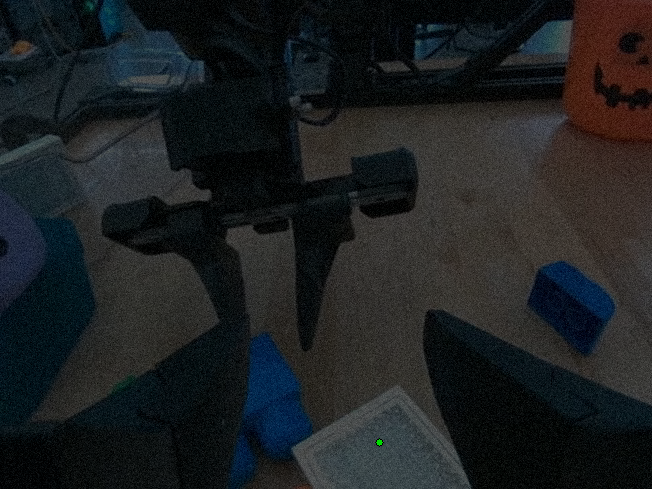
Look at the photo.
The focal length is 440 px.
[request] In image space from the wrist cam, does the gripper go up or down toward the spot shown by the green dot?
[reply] Down
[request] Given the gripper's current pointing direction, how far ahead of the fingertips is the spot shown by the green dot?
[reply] Approximately 67mm
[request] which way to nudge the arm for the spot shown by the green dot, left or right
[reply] Right
